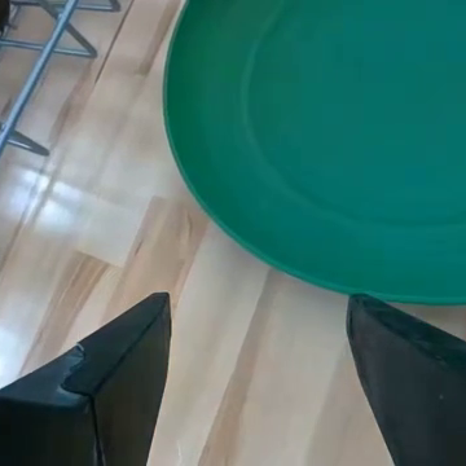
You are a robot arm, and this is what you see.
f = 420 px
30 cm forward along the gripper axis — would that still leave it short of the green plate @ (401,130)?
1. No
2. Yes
1

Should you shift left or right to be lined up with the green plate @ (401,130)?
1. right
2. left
1

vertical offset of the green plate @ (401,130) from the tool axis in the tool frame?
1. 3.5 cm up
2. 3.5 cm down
1

